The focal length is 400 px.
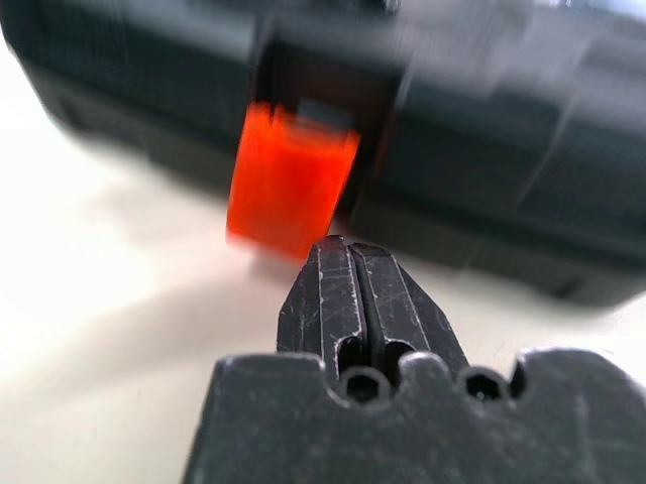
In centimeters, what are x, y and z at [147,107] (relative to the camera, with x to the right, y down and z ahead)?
(-5.4, -4.2, 12.5)

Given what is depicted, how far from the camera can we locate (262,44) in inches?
3.92

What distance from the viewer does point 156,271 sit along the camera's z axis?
118 millimetres

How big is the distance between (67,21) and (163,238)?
0.226 ft

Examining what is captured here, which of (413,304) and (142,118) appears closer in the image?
(413,304)

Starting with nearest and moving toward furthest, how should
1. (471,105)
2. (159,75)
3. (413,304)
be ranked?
(413,304) < (471,105) < (159,75)

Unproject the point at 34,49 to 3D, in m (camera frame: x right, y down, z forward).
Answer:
(-0.090, -0.061, 0.125)

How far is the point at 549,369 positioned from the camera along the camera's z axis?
4.8cm

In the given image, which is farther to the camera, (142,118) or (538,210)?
(142,118)

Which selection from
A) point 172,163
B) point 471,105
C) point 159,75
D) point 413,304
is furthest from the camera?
point 172,163

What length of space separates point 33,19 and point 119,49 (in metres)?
0.03

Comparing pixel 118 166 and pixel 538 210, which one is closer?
pixel 538 210

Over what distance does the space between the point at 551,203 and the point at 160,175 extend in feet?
0.42

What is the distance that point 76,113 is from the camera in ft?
0.47

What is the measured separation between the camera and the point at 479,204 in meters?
0.11

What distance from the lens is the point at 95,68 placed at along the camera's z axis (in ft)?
0.40

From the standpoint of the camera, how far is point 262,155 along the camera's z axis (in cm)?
9.3

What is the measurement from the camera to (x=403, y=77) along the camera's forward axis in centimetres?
9.4

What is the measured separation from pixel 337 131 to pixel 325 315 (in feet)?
0.18

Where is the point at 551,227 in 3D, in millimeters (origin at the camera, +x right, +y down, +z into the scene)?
(64, -4, 108)

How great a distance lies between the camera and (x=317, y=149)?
9.0 centimetres

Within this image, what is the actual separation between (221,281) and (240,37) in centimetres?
6.7

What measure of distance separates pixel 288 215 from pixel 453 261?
0.195ft
